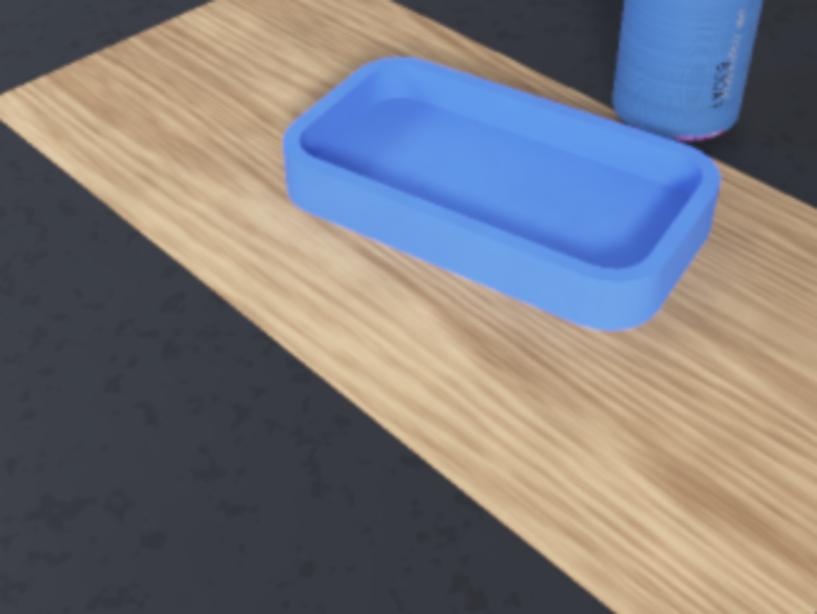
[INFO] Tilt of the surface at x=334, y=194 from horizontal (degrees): 89°
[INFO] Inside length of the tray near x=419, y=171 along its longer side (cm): 18 centimetres
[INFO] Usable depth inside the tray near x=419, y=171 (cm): 2 centimetres
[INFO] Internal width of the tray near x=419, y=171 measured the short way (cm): 9 centimetres
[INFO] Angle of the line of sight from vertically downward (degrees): 46°
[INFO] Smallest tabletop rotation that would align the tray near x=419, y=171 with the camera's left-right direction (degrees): 32°
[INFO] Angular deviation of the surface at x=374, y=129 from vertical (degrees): 90°
